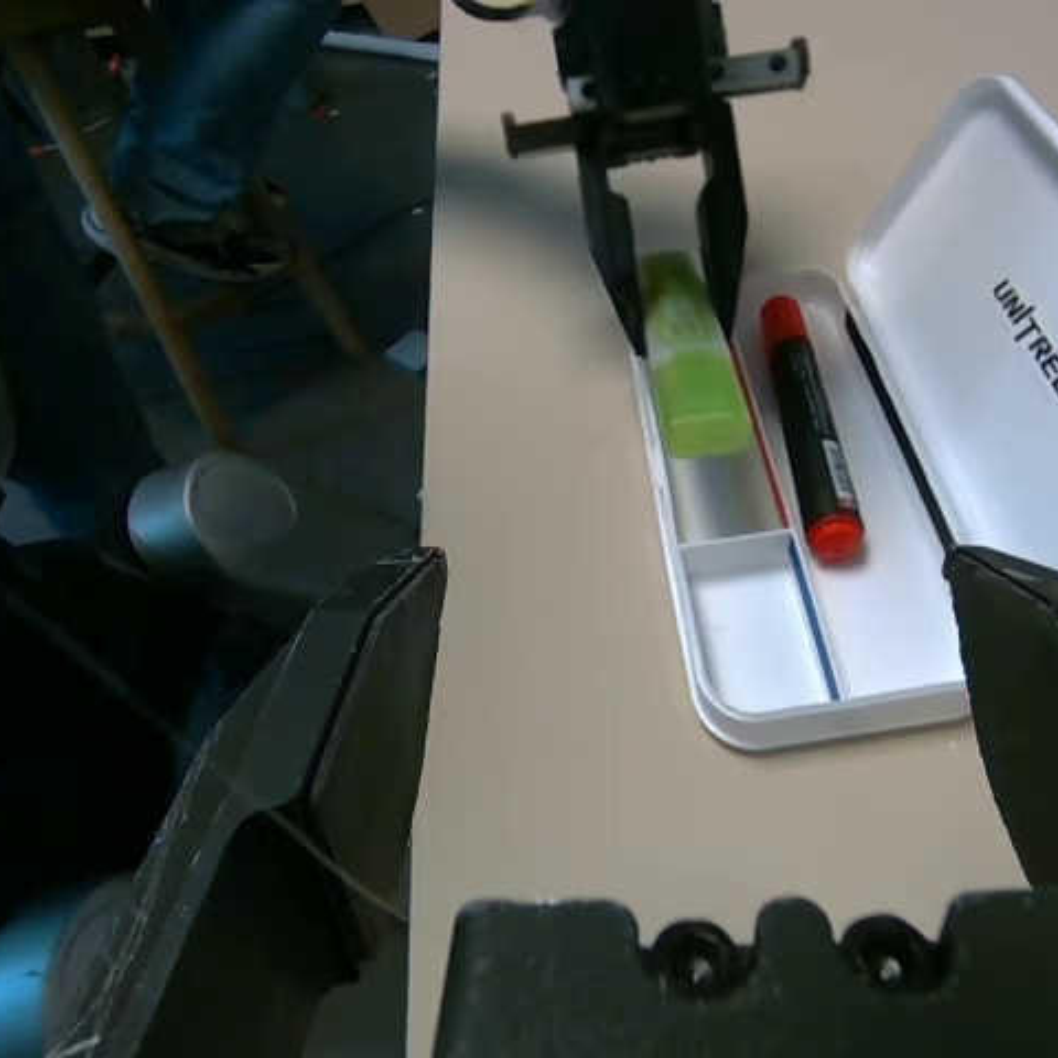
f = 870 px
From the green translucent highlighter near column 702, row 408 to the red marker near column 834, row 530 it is 0.06m.
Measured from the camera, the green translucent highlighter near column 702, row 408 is 0.26m away.
